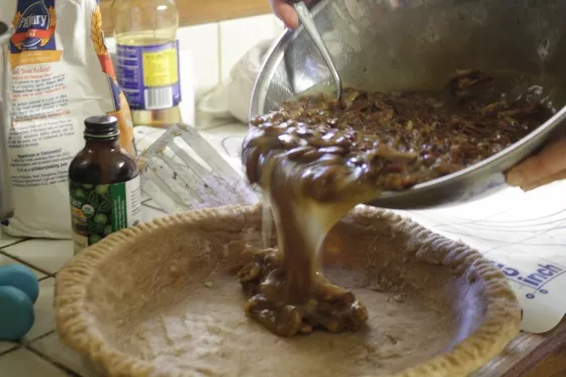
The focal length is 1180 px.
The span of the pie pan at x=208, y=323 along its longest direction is 30 cm.
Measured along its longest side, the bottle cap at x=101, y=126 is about 2 cm.
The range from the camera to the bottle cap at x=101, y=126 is 78 cm.
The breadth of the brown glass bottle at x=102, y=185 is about 5 cm.
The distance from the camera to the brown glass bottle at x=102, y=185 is 79 cm.
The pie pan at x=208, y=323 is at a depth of 76 cm.
